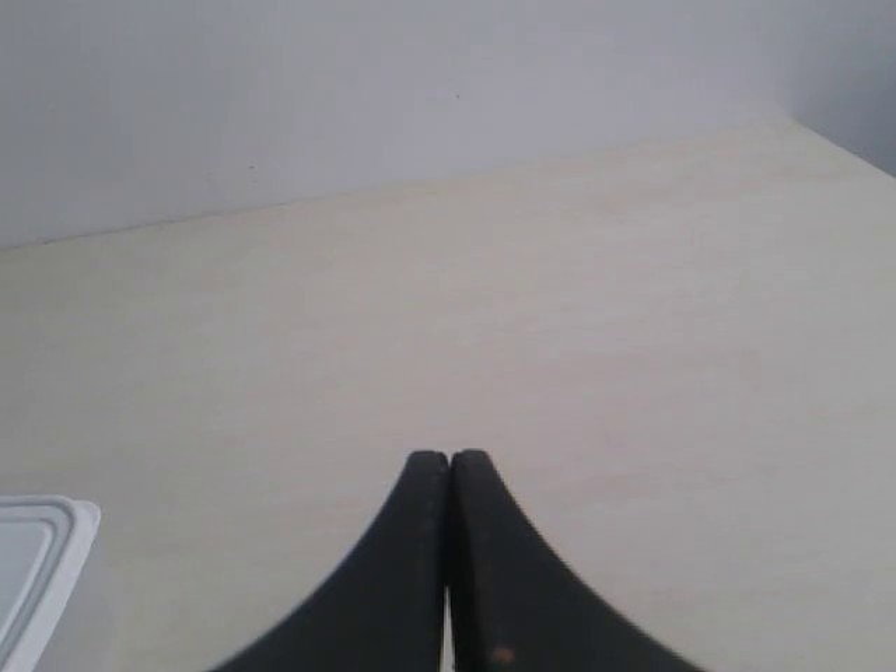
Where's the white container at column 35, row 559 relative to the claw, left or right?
Left
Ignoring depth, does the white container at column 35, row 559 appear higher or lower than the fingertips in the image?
Lower
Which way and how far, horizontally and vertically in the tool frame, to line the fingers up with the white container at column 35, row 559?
Left 6.2 inches / down 4.4 inches
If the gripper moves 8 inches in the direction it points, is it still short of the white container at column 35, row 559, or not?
No
